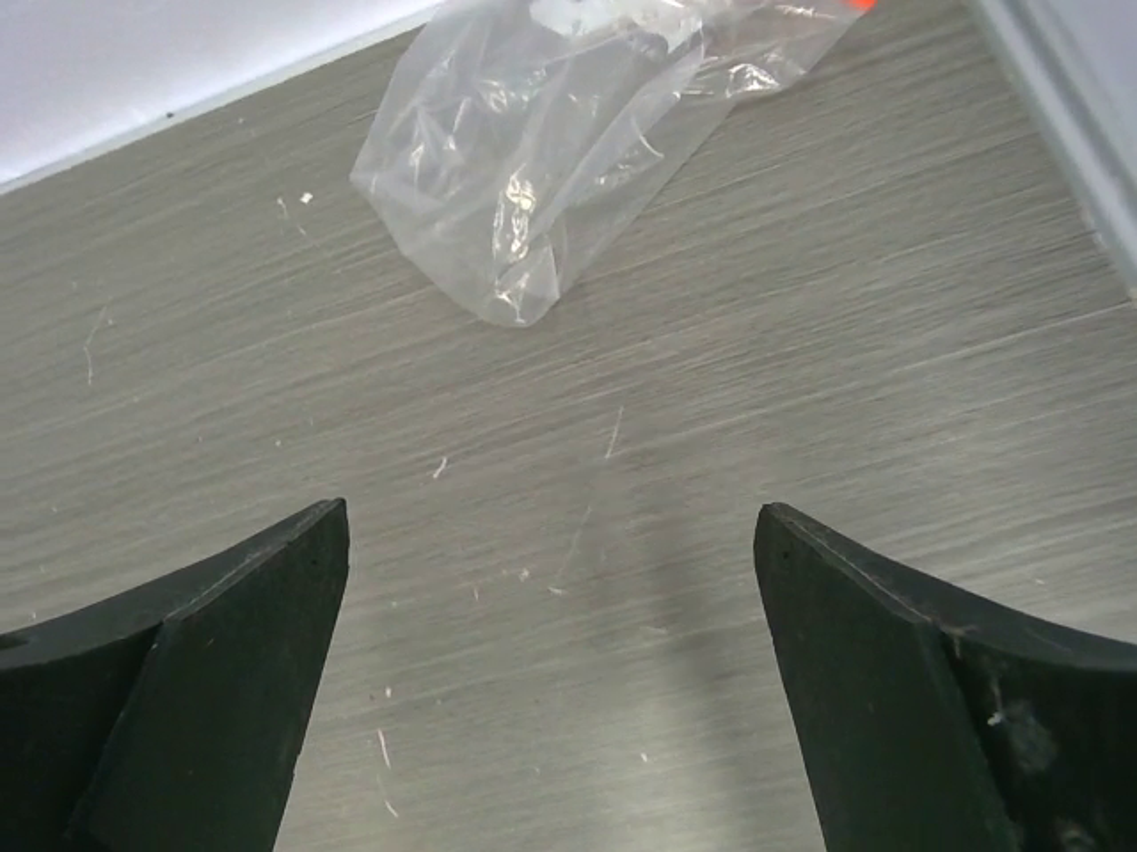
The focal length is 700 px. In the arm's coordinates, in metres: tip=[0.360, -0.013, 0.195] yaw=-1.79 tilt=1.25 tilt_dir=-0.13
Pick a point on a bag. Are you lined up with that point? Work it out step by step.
Bag: at (535, 119)
Spot straight below the gripper: (657, 611)
Gap right in the image: about -0.055 m
Gap up in the image: about 0.282 m
Image right, in the arm's axes = (cos(yaw), sin(yaw)) = (cos(-1.79), sin(-1.79)) = (-0.217, -0.976)
Image up, in the arm's axes = (-sin(yaw), cos(yaw)) = (0.976, -0.217)
Move = gap right * image right + gap up * image up = -0.055 * (-0.217, -0.976) + 0.282 * (0.976, -0.217) = (0.287, -0.008) m
New position = tip + move = (0.360, -0.013) + (0.287, -0.008) = (0.647, -0.021) m
Distance to move = sqrt(0.287^2 + (-0.008)^2) = 0.287 m
Lined up (within 0.02 m)? 0.287 >= 0.02, so no
